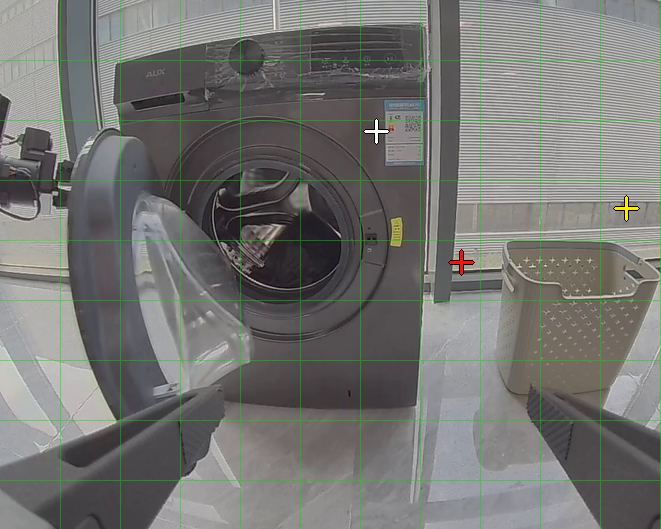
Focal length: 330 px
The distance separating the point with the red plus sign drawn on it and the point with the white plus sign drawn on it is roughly 88.5 cm.
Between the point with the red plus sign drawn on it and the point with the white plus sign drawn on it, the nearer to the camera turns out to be the point with the white plus sign drawn on it.
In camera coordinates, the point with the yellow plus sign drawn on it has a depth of 104.2 cm.
